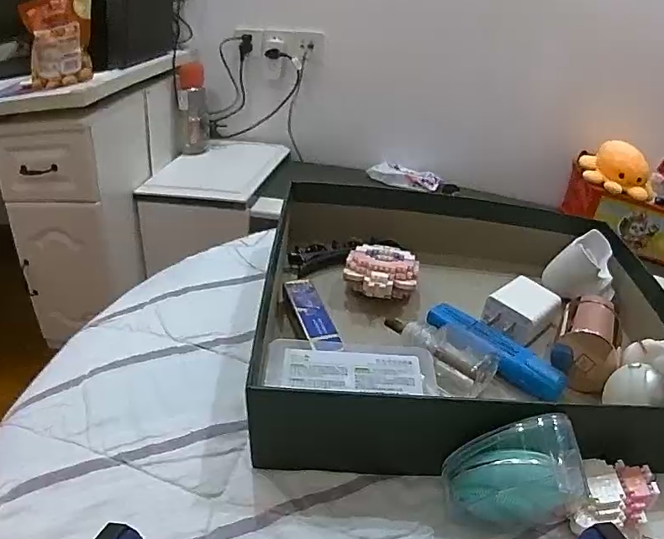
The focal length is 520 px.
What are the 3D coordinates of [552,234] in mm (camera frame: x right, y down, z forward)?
(190, -36, 424)

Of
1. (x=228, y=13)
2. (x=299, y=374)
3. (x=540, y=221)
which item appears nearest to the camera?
(x=299, y=374)

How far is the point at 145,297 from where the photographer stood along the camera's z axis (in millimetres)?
357

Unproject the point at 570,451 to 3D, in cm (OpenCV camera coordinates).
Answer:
(10.4, 7.5, 19.8)

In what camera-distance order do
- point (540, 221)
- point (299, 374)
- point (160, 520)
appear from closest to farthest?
point (160, 520) → point (299, 374) → point (540, 221)

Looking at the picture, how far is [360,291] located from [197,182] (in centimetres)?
97.3

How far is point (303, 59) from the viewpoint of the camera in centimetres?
136.2

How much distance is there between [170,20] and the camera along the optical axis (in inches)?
49.89

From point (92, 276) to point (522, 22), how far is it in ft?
4.14

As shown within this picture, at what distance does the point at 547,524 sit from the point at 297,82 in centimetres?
136.7

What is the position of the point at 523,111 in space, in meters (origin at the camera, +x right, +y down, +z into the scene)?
(0.511, -0.457, 1.321)

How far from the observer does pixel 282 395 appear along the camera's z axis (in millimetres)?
214

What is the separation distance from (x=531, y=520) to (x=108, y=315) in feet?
0.97

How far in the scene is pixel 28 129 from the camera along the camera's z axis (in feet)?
3.23

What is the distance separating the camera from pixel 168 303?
0.35m

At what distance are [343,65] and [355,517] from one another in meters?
1.33

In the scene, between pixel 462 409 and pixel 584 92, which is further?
pixel 584 92

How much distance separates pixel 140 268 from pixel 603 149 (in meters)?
1.23

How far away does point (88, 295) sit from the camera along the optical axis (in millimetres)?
1220

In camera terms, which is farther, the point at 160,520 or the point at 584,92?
the point at 584,92

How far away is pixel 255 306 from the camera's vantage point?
1.164 feet

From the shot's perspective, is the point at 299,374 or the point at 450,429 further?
the point at 299,374

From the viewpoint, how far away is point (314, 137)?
4.835 feet
